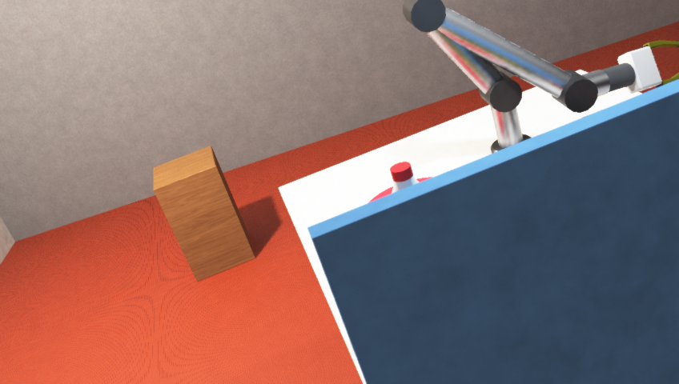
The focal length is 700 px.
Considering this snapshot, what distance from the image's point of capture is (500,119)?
1514 mm

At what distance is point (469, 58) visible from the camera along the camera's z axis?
144.2 cm

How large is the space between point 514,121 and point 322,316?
1.60 metres

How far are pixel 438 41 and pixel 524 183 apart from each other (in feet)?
3.10

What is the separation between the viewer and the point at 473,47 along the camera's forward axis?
4.655 ft

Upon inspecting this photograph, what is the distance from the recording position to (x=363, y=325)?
1.802ft

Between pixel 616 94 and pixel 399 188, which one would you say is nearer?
pixel 399 188

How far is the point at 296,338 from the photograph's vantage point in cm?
282.0

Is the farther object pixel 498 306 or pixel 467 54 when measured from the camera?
pixel 467 54

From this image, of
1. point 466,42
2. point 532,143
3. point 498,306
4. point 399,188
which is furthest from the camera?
point 466,42

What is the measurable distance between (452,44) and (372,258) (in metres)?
0.99

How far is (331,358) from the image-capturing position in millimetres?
2649

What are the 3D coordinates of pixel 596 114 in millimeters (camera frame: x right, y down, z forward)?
(201, -61, 548)

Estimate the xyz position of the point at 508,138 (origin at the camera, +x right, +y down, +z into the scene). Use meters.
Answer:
(0.371, -0.118, 1.530)

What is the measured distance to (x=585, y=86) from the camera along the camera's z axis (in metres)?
1.43

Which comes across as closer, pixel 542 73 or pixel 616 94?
pixel 542 73

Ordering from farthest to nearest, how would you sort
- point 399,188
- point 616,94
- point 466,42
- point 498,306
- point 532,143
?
1. point 616,94
2. point 466,42
3. point 399,188
4. point 498,306
5. point 532,143

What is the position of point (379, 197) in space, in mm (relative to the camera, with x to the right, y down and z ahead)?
(89, 12, 1568)

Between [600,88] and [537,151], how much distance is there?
1.02 metres

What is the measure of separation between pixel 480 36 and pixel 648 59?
0.38 metres

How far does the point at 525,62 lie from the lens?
142.3cm

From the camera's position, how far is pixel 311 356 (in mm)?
2694

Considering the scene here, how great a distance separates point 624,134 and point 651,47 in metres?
1.09
